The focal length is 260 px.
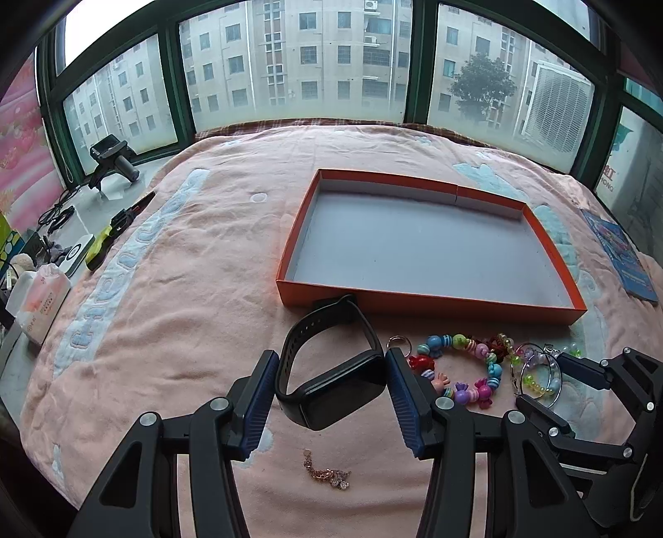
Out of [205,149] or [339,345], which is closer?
[339,345]

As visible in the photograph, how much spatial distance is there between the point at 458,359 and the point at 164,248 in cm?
32.3

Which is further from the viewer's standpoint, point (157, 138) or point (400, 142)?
point (157, 138)

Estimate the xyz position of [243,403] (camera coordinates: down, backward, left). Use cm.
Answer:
(3.9, -7.6, 3.0)

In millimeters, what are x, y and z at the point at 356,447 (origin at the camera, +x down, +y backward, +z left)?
(98, -133, -15)

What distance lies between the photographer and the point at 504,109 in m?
0.43

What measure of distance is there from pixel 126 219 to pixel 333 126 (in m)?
0.46

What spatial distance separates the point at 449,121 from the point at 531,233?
41.4 cm

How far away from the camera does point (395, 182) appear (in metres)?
0.29

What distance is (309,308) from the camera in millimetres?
198

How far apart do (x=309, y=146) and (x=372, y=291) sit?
36.9 centimetres

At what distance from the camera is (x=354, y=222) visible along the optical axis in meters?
0.27

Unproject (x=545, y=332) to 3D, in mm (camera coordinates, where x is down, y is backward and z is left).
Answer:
(43, -177, -203)

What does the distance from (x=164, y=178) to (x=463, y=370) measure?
55.5cm

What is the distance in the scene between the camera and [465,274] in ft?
0.73

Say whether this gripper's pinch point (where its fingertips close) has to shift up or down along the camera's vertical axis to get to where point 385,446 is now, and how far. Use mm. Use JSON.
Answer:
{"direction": "down", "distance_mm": 63}

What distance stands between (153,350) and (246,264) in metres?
0.12

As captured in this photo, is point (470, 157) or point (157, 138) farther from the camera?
point (157, 138)

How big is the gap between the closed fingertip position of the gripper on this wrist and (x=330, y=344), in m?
0.05

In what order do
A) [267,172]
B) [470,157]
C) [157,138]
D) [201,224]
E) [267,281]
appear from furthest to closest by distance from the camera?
1. [157,138]
2. [470,157]
3. [267,172]
4. [201,224]
5. [267,281]

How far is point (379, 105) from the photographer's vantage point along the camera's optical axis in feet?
1.62

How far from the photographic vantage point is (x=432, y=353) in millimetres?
172

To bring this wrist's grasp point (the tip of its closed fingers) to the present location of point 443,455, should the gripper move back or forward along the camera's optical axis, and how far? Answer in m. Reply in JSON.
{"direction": "back", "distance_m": 0.077}

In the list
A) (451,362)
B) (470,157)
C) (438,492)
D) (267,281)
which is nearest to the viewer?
(438,492)

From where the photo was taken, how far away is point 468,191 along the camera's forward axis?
0.28m

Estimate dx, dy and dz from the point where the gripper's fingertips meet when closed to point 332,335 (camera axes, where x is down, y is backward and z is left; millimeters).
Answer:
(0, -54, 0)

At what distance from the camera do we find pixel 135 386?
0.487ft
